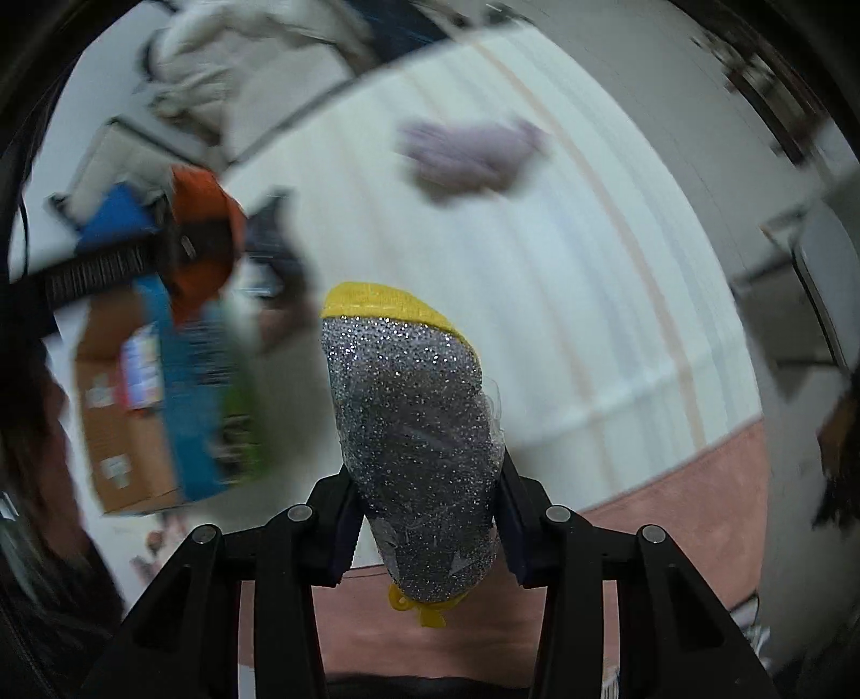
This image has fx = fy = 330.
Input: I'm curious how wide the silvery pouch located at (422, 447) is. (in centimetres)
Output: The silvery pouch located at (422, 447): about 4.6 centimeters.
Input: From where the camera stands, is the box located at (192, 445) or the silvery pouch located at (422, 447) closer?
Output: The silvery pouch is closer to the camera.
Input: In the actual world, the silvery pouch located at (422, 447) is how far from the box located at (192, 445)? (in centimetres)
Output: I get 22.5 centimeters.
